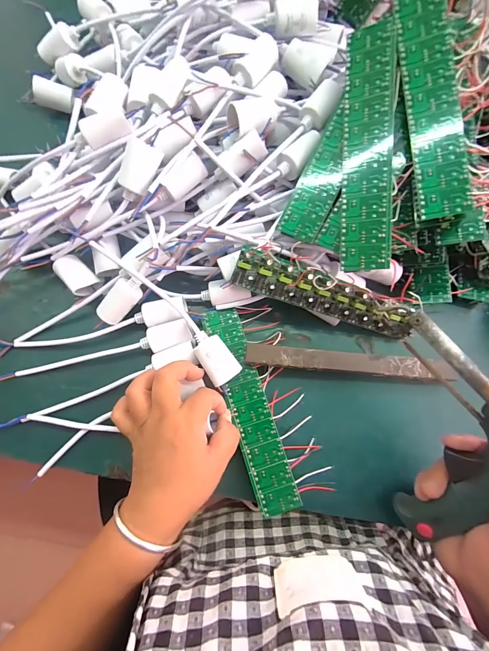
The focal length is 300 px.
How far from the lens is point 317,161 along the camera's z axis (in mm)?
278

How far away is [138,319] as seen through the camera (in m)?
0.318

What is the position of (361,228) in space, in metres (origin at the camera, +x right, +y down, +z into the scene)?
(0.098, -0.081, 0.253)

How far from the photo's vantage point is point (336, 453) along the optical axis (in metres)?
0.306

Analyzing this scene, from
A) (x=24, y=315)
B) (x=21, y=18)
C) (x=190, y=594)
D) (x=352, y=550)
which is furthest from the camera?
(x=21, y=18)

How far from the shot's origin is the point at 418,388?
0.309 metres

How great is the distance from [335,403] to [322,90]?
30.7cm

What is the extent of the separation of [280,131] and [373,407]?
305 millimetres

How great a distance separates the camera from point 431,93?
23.8cm

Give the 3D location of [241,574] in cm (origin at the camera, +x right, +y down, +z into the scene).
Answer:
(-0.2, 17.5, 21.3)

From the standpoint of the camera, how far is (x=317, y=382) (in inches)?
12.60

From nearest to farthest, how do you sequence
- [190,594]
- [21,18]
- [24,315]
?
[190,594] < [24,315] < [21,18]

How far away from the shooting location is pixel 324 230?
27.5 centimetres

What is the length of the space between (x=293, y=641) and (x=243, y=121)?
377 millimetres

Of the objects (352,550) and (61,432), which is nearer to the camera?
(352,550)

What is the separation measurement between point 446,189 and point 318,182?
102 mm

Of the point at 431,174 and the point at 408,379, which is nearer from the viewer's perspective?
the point at 431,174

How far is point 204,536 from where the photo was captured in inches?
11.83

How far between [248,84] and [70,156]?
190mm

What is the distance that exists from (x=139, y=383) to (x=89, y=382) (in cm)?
8.5

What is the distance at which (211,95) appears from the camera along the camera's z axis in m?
0.297

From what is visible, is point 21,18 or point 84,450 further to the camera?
point 21,18

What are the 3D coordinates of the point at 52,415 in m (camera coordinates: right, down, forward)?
(-0.195, 0.091, 0.307)
